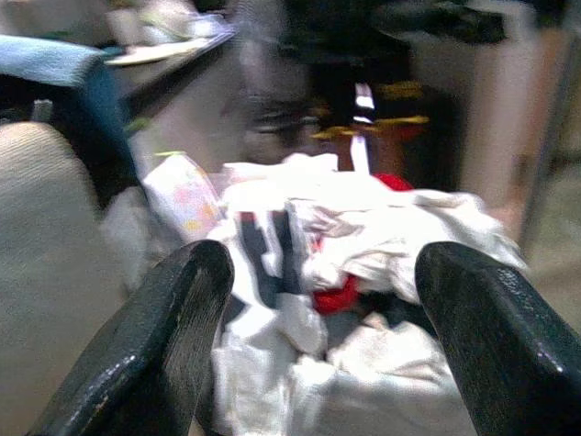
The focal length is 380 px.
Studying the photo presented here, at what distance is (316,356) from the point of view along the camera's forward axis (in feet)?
1.229

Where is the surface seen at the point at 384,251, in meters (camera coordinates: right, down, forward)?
(0.100, 0.036, 0.398)

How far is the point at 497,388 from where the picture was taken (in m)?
0.066

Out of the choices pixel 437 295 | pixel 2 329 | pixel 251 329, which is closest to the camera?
pixel 437 295

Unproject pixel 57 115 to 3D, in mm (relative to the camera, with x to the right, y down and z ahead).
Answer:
(-158, -70, 252)

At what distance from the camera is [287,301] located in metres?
0.358

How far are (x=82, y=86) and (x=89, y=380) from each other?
0.885ft

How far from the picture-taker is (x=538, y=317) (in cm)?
6.2

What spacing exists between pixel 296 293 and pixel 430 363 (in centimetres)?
15.1

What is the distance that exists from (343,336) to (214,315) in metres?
0.320

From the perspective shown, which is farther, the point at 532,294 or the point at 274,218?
the point at 274,218

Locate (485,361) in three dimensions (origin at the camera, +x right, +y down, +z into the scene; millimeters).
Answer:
(37, 27, 69)

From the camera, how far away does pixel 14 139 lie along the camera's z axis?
20.3cm

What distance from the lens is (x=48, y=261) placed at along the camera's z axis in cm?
20.6

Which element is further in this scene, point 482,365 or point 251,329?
point 251,329

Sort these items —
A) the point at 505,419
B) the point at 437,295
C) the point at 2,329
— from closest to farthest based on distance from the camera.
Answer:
the point at 505,419, the point at 437,295, the point at 2,329

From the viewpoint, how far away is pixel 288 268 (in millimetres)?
359

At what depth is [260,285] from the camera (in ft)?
1.173

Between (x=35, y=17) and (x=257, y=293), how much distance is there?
1190 millimetres

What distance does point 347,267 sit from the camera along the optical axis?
15.73 inches

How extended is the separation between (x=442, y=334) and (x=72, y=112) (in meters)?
0.279

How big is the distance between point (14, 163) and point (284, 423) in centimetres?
31.7

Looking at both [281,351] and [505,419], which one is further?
[281,351]
